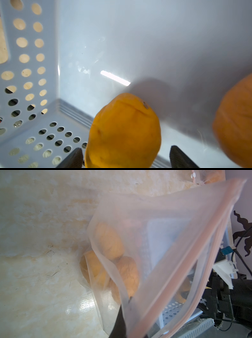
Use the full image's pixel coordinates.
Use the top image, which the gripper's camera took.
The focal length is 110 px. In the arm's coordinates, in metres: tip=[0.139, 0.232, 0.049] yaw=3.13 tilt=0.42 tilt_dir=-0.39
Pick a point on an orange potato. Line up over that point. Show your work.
Orange potato: pixel (122, 140)
Going straight down, the gripper lands at: (127, 153)
Error right in the image: about 0.000 m
Error up in the image: about 0.022 m
Image right, in the arm's axes = (cos(yaw), sin(yaw)) = (cos(3.13), sin(3.13)) = (-1.000, 0.012)
Image up, in the arm's axes = (-sin(yaw), cos(yaw)) = (-0.012, -1.000)
Move = error right * image right + error up * image up = 0.000 * (-1.000, 0.012) + 0.022 * (-0.012, -1.000) = (0.000, -0.022) m
Target = tip + move = (0.139, 0.232) + (0.000, -0.022) = (0.139, 0.210) m
Length of the move = sqrt(0.000^2 + (-0.022)^2) = 0.022 m
Lined up to begin with (within 0.02 m)? 0.022 >= 0.02, so no
